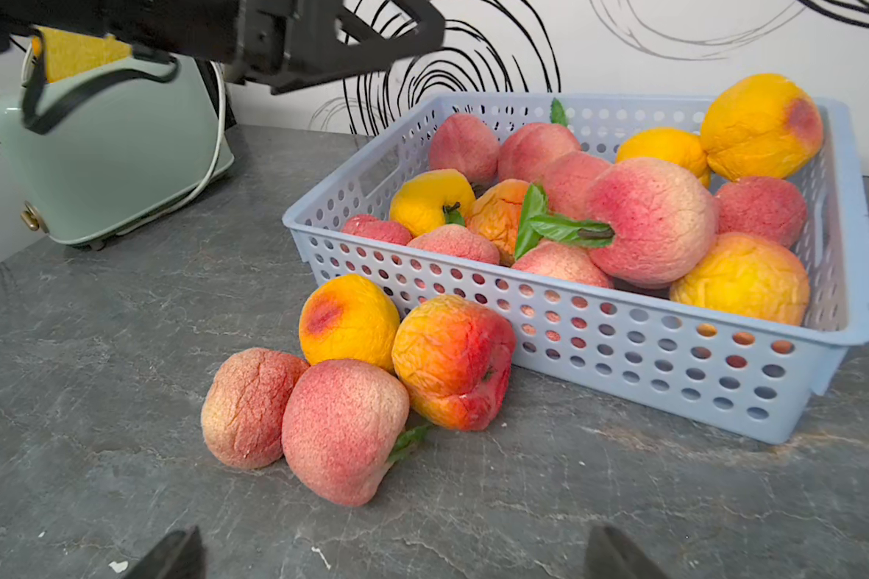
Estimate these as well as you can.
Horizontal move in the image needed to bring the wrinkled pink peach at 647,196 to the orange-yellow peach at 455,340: left.
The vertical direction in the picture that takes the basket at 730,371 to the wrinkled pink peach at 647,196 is up.
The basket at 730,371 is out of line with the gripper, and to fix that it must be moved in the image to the left.
